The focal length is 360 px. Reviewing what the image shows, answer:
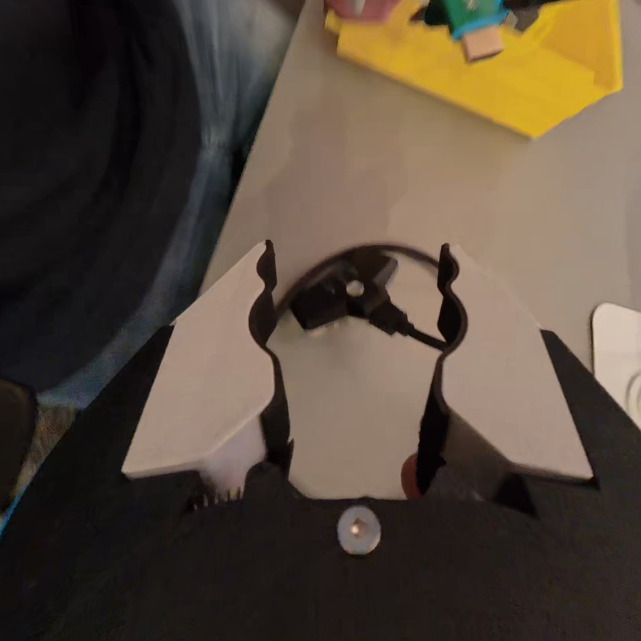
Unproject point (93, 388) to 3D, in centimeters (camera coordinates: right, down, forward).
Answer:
(-18.5, 5.3, 33.1)

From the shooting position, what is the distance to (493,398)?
0.236 ft

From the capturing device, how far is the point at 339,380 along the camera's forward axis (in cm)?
31.0

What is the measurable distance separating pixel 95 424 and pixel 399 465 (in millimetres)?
281

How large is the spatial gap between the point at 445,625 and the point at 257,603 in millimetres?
22

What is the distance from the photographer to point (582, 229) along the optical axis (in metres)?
0.404

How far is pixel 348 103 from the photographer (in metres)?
0.353

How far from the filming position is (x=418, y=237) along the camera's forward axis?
34.8cm

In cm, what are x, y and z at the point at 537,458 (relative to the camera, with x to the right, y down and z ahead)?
(3.8, 2.4, 6.2)

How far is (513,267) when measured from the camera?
0.371m

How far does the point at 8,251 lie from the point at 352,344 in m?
0.239

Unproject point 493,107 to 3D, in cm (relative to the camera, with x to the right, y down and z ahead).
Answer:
(20.0, -24.7, 37.4)

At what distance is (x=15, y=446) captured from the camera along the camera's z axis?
0.206 m

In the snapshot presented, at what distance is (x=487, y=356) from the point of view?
0.081 meters

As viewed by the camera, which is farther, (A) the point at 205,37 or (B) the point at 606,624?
(A) the point at 205,37

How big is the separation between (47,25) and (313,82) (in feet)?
0.717

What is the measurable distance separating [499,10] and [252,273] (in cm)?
12.5

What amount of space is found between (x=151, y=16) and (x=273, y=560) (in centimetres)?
41.3

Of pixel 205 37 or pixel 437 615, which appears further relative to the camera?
pixel 205 37

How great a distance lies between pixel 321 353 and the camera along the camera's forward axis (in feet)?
1.017
